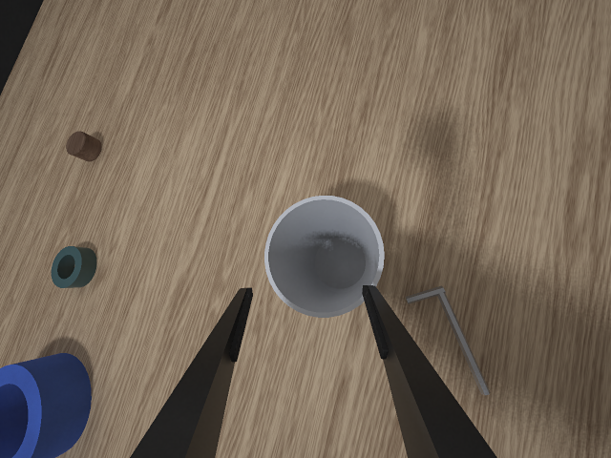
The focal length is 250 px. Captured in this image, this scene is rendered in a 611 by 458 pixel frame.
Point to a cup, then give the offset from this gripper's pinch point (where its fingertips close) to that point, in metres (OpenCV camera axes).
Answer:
(324,256), offset (0.018, -0.006, 0.116)

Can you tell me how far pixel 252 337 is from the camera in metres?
0.264

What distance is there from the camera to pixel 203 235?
305 mm

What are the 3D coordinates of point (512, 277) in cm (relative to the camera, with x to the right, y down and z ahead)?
(17.5, 4.1, 21.2)

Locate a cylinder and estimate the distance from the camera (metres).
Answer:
(83, 146), 0.364 metres

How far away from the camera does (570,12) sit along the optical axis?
0.240 m

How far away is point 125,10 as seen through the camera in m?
0.442

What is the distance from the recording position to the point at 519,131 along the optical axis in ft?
0.761

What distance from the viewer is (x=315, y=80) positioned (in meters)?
0.304

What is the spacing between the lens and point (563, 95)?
8.97 inches

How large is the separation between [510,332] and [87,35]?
76.2 cm

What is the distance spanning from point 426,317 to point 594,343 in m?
0.116

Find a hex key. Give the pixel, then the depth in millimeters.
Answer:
(456, 331), 210 millimeters

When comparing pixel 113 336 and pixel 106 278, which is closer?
pixel 113 336

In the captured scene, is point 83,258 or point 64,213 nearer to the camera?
point 83,258

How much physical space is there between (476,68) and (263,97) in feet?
0.777

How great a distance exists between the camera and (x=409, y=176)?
0.825ft

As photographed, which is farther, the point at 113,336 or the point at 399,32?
the point at 113,336

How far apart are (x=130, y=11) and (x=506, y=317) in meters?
0.694

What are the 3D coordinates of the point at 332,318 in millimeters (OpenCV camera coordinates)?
(27, 87, 245)
